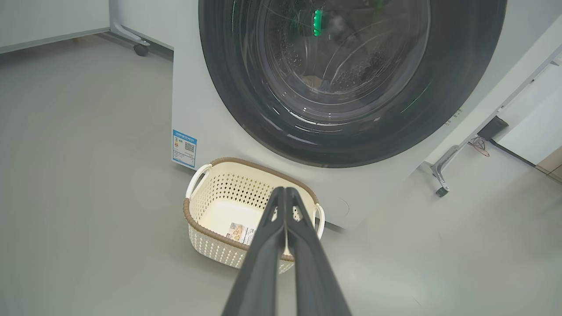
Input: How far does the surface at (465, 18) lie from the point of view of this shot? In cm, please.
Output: 29.6 cm
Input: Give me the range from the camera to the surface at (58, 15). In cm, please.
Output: 67.5 cm
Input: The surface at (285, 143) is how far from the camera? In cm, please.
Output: 46.3 cm
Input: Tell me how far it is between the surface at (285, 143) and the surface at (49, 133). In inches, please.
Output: 25.6 in
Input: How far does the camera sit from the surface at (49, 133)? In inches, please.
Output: 21.9 in
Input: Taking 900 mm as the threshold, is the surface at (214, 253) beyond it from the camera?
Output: No
